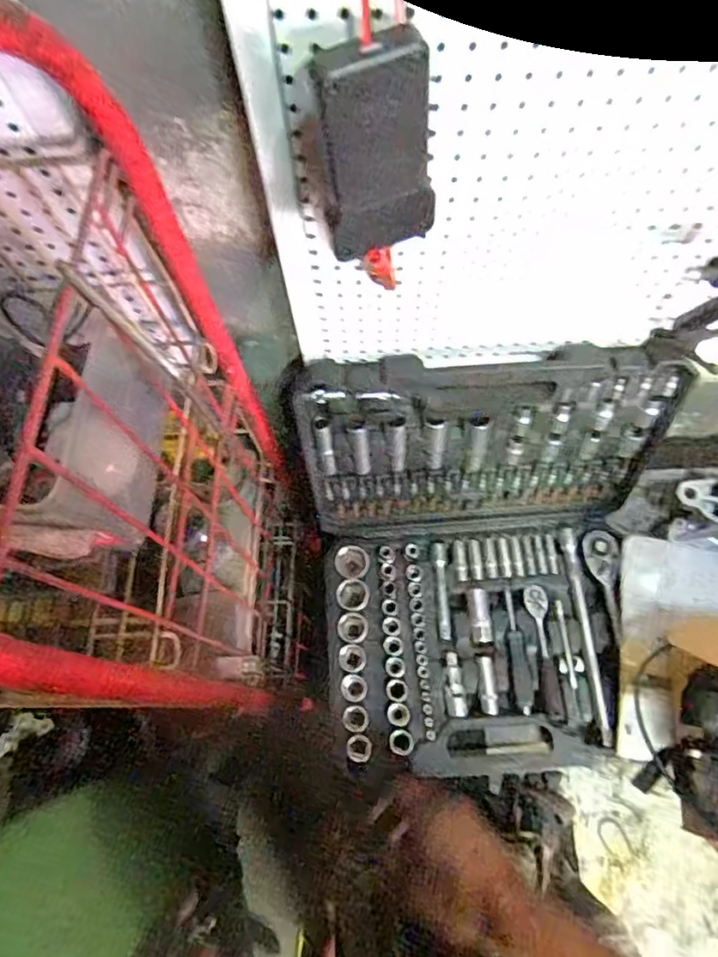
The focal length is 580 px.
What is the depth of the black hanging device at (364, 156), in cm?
31.9
